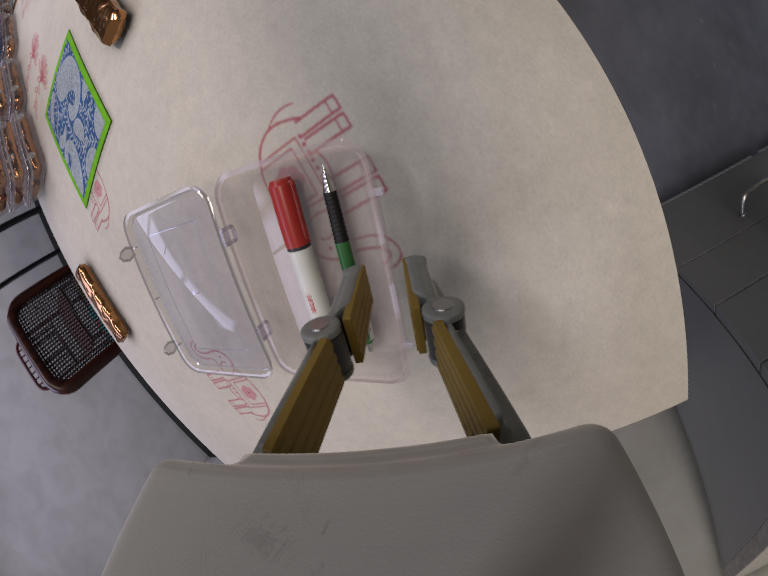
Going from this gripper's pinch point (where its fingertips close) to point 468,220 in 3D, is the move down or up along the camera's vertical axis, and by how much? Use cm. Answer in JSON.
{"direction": "up", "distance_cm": 4.4}

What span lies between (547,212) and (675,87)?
3.138 feet

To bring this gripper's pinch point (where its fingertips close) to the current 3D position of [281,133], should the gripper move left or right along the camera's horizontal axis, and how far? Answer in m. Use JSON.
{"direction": "left", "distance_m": 0.070}

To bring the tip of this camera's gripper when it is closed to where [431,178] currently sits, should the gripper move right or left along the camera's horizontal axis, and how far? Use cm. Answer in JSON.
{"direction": "right", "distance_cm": 2.6}

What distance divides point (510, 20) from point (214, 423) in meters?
0.582

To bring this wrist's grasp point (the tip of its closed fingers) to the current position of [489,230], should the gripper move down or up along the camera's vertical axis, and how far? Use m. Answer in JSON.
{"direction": "up", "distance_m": 0.038}

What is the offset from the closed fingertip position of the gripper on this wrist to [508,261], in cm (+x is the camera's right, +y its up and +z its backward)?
(7.6, 2.0, -2.1)

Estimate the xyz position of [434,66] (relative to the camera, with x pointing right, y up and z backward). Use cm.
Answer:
(2.8, 12.3, -15.2)

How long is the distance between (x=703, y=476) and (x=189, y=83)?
113.7 centimetres

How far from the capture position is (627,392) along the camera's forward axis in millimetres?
208

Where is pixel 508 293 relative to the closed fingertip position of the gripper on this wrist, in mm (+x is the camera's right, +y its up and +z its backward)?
(79, 0, -31)

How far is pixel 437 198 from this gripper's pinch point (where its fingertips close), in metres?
0.066

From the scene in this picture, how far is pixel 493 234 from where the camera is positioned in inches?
7.43

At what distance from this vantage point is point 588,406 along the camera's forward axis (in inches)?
8.87

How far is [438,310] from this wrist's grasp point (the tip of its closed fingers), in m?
0.054

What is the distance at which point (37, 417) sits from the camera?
1258 mm

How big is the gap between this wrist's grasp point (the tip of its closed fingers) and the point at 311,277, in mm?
73

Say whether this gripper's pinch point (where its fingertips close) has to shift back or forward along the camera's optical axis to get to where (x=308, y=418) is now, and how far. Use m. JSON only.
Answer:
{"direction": "back", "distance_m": 0.076}

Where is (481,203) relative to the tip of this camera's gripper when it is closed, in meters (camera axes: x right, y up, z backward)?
(0.056, 0.053, -0.010)

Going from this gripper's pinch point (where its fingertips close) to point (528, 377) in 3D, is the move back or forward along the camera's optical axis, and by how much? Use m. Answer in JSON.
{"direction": "forward", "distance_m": 0.057}
